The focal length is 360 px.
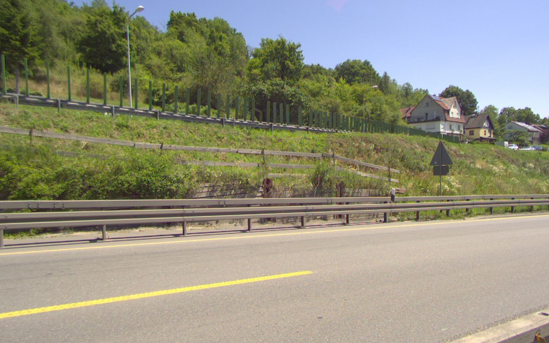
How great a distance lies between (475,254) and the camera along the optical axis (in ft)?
24.9

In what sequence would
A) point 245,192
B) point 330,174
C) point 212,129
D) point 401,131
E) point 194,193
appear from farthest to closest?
point 401,131, point 212,129, point 330,174, point 245,192, point 194,193

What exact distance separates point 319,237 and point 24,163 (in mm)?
7745

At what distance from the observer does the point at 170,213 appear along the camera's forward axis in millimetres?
9029

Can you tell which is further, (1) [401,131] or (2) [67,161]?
(1) [401,131]

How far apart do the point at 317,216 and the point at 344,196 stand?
1998mm

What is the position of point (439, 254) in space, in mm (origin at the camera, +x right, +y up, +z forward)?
(3324, -1623, 7507)

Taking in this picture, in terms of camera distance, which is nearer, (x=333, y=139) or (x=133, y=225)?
(x=133, y=225)

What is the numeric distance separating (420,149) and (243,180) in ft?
72.2

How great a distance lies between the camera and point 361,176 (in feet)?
58.7

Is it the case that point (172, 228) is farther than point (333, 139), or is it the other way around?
point (333, 139)

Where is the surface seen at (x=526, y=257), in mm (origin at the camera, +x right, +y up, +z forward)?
(4925, -1625, 7363)

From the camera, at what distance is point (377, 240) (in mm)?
8953

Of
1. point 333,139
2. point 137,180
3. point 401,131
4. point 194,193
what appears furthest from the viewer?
point 401,131

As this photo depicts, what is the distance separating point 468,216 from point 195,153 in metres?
11.5

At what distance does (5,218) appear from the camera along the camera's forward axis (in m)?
7.08

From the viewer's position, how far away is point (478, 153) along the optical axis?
137 ft

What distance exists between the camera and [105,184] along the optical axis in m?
9.67

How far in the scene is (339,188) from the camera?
15240mm

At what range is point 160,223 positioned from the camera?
1090 cm

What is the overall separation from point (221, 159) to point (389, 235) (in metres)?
6.01

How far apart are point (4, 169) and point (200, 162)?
536 centimetres

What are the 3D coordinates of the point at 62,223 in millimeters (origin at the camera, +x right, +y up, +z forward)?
(-4576, -1066, 7595)
